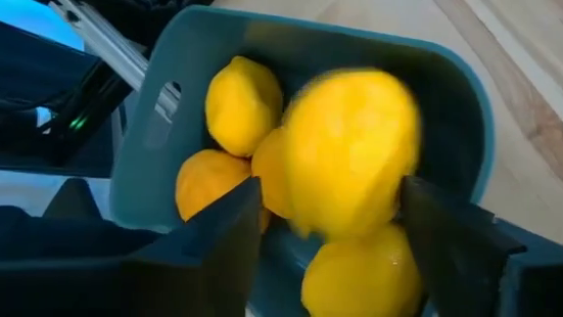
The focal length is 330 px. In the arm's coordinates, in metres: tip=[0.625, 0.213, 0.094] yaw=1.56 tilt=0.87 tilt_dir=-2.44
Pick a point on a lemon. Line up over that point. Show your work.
Lemon: pixel (352, 163)
Where the gripper would land: (338, 189)
Gap right in the picture ≈ 0.006 m
Gap up in the picture ≈ 0.008 m
Picture right, in the arm's axes = (cos(yaw), sin(yaw)) = (cos(1.56), sin(1.56)) = (0.011, 1.000)
Picture up, in the arm's axes = (-sin(yaw), cos(yaw)) = (-1.000, 0.011)
Move = gap right · picture right + gap up · picture up = 0.006 · (0.011, 1.000) + 0.008 · (-1.000, 0.011) = (-0.008, 0.006) m
Target = tip + move = (0.625, 0.213) + (-0.008, 0.006) = (0.617, 0.219) m
Distance to move = √((-0.008)² + 0.006²) = 0.010 m
Lined up to begin with (within 0.02 m)? 0.010 < 0.02, so yes
